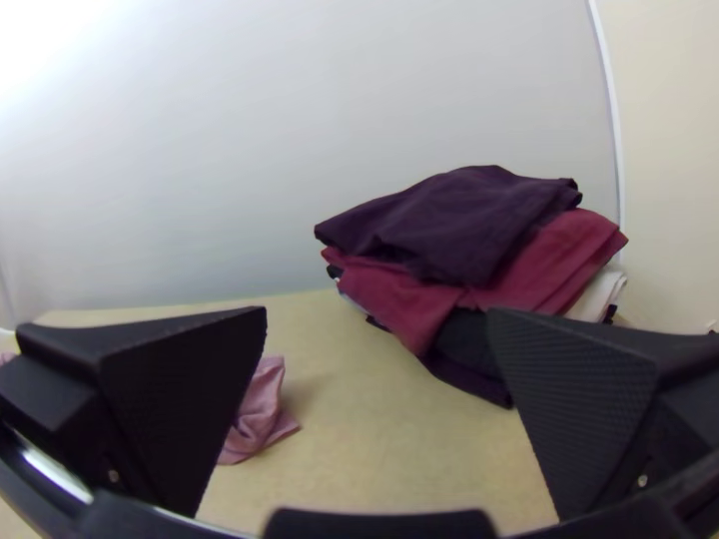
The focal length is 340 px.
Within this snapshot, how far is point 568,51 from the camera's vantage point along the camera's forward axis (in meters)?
0.50

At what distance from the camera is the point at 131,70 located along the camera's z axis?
1.718ft

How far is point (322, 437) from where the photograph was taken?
0.847 ft

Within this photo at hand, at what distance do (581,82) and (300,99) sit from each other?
571 mm

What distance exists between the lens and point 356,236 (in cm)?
40.2

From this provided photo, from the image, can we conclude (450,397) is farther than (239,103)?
No

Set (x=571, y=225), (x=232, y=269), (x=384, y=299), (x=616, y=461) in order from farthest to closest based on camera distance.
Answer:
(x=232, y=269) → (x=384, y=299) → (x=571, y=225) → (x=616, y=461)

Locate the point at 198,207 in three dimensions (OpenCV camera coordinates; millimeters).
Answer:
(-320, -115, 616)

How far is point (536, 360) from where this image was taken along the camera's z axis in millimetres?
74

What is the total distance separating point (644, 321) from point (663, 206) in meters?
0.27

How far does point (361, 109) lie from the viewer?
555 millimetres

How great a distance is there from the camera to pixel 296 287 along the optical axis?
0.66 metres

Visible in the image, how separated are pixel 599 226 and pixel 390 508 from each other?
0.28m

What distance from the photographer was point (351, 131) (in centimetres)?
56.8

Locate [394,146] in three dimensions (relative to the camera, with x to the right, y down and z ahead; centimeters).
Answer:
(6.1, -21.6, 57.4)

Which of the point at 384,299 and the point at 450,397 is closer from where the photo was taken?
the point at 450,397

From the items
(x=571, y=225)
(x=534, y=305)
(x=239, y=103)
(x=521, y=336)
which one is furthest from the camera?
(x=239, y=103)

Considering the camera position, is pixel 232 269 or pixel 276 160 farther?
pixel 232 269

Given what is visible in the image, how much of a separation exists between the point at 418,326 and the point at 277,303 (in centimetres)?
31.6

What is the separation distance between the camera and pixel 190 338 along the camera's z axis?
0.215 ft

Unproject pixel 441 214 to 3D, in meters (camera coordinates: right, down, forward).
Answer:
(0.075, -0.050, 0.302)

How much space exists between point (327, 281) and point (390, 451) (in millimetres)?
442

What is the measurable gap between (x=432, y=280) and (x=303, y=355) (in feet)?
0.58
